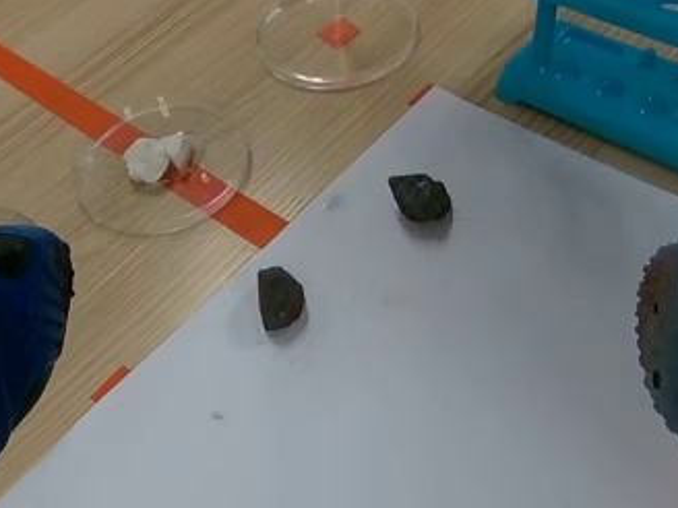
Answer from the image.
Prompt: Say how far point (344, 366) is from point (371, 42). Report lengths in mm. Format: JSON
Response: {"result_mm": 210}

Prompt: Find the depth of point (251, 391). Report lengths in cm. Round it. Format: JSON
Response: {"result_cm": 33}

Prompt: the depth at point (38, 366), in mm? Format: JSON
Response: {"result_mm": 109}

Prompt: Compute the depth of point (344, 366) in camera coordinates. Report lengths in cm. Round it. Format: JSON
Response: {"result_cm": 34}

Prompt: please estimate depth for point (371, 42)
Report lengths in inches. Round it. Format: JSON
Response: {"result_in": 18}

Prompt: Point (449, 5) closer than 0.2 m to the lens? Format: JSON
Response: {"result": false}

